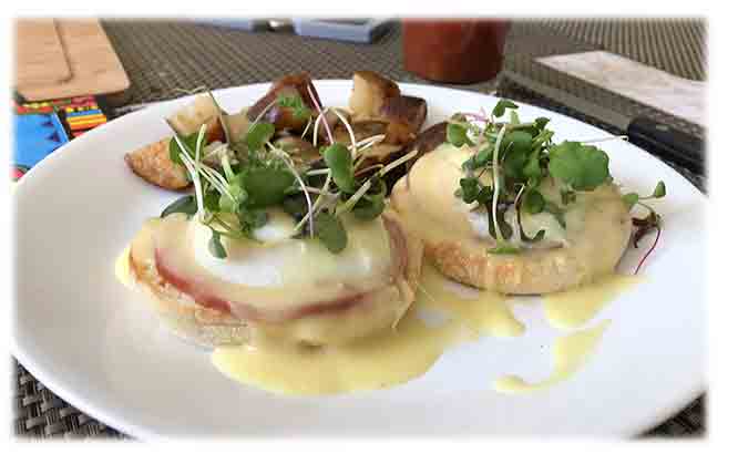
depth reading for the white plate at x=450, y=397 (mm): 385
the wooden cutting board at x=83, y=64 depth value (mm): 620
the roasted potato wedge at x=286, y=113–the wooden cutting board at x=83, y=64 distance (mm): 192
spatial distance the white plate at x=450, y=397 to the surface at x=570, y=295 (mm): 81
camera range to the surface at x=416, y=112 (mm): 510
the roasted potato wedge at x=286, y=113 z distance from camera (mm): 491
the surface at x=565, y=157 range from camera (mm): 436
